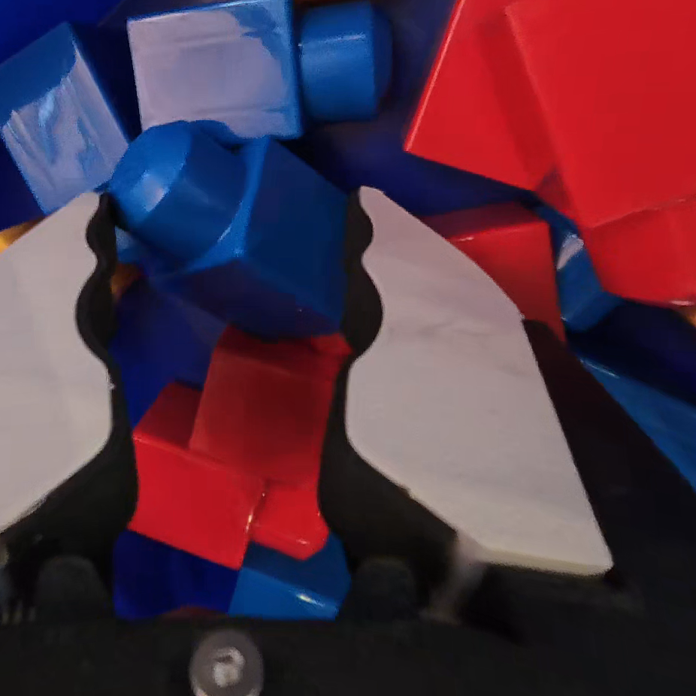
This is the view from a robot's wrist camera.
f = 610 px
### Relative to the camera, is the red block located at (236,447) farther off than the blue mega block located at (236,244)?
yes

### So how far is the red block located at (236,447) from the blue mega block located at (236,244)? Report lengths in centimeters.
6.0 cm

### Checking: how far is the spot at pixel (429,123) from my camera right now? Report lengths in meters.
0.126 m

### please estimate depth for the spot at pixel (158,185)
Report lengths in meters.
0.110 m

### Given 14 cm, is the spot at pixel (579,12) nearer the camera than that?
yes

